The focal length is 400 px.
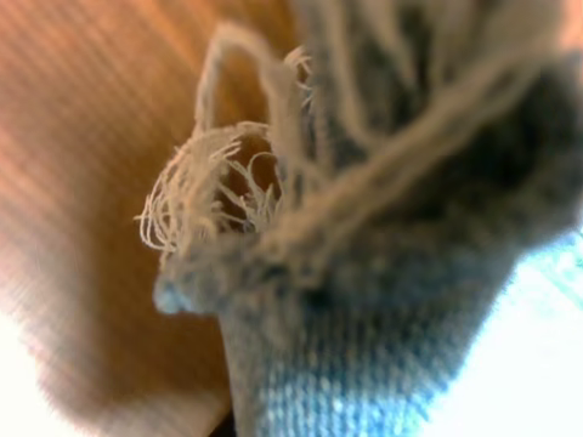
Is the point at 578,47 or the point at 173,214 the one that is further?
the point at 578,47

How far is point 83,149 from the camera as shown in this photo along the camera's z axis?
77 millimetres

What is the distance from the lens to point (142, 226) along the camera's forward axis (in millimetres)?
84

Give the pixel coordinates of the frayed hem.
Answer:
(380,219)

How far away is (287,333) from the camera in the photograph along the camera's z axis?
64mm

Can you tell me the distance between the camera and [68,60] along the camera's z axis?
0.074 m

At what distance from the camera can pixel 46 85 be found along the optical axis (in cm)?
7.3

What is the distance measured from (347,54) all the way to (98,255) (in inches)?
2.54

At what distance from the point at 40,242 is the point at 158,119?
0.108 feet

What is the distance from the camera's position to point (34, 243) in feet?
0.255

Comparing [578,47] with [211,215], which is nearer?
[211,215]

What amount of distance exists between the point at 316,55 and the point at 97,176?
49mm

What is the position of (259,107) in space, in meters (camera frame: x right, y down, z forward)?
(-0.006, -0.022, 0.079)

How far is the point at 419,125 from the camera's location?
0.083 m

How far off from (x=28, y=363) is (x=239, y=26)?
8.2cm

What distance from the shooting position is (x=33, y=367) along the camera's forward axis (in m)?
0.082

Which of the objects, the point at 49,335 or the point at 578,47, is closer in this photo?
the point at 49,335

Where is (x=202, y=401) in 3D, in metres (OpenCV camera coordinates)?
(-0.022, 0.044, 0.096)
